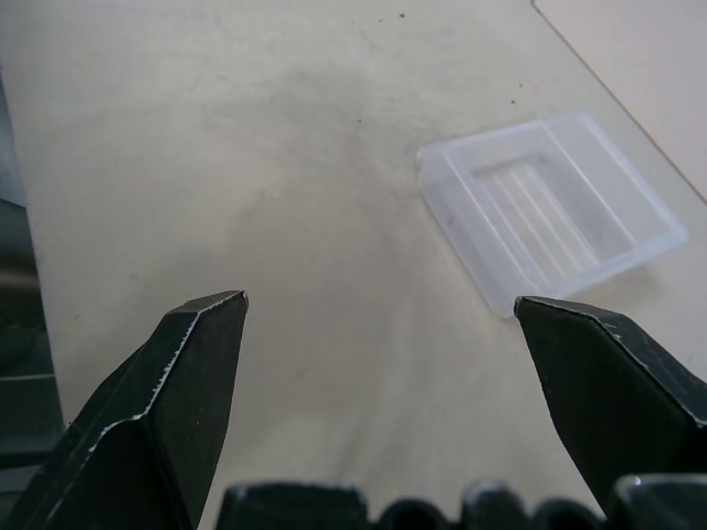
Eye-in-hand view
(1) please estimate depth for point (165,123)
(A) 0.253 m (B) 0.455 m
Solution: A
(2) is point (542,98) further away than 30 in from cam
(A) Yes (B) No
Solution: B
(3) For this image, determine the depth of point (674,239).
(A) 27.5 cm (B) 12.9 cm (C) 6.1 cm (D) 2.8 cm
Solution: A
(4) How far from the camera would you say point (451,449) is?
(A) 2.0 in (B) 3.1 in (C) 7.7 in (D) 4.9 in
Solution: C
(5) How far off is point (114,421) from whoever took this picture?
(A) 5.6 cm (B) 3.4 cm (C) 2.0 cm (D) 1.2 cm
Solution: A
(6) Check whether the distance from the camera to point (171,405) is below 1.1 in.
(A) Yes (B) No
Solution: B
